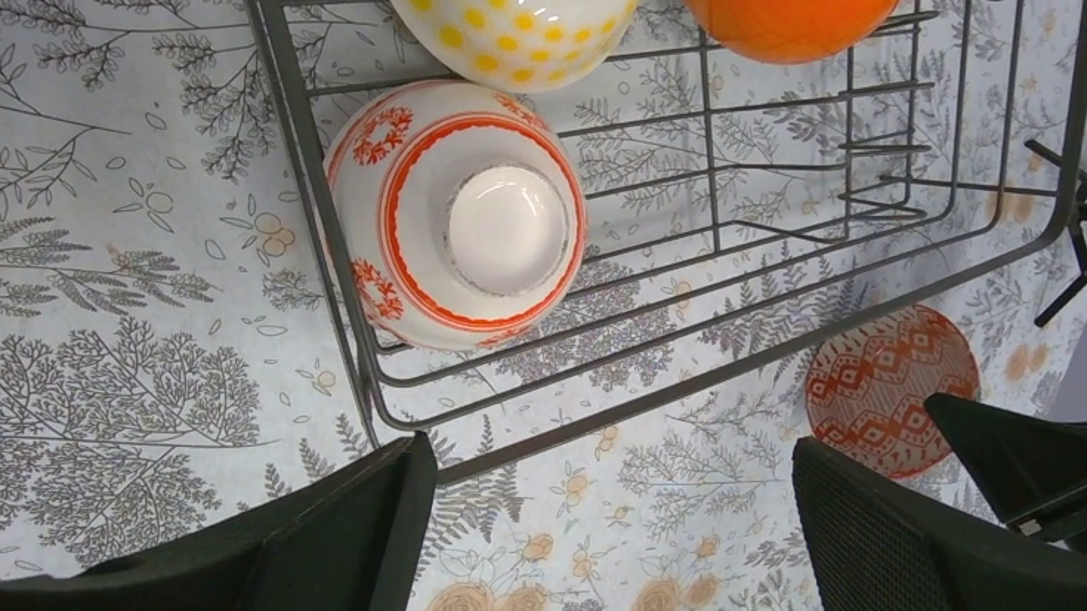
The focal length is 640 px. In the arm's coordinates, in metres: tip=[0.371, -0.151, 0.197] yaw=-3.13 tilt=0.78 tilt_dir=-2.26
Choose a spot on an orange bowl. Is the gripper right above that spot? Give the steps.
Orange bowl: at (809, 33)
Going straight down, the gripper lands at: (445, 330)
Gap right in the image ~ 0.161 m
Gap up in the image ~ 0.115 m
Image right, in the arm's axes = (cos(yaw), sin(yaw)) = (cos(-3.13), sin(-3.13)) = (-1.000, -0.012)
Image up, in the arm's axes = (-sin(yaw), cos(yaw)) = (0.012, -1.000)
Move = gap right * image right + gap up * image up = 0.161 * (-1.000, -0.012) + 0.115 * (0.012, -1.000) = (-0.160, -0.117) m
Goal = tip + move = (0.371, -0.151) + (-0.160, -0.117) = (0.211, -0.268) m
Distance to move = sqrt((-0.160)**2 + (-0.117)**2) = 0.198 m
Lined up (within 0.02 m)? 0.198 >= 0.02, so no
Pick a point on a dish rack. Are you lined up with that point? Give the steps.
Dish rack: at (883, 215)
Going straight down, the gripper lands at: (445, 330)
Gap right in the image ~ 0.344 m
Gap up in the image ~ 0.025 m
Image right, in the arm's axes = (cos(yaw), sin(yaw)) = (cos(-3.13), sin(-3.13)) = (-1.000, -0.012)
Image up, in the arm's axes = (-sin(yaw), cos(yaw)) = (0.012, -1.000)
Move = gap right * image right + gap up * image up = 0.344 * (-1.000, -0.012) + 0.025 * (0.012, -1.000) = (-0.344, -0.029) m
Goal = tip + move = (0.371, -0.151) + (-0.344, -0.029) = (0.027, -0.180) m
Distance to move = sqrt((-0.344)**2 + (-0.029)**2) = 0.345 m
Lined up (within 0.02 m)? 0.345 >= 0.02, so no
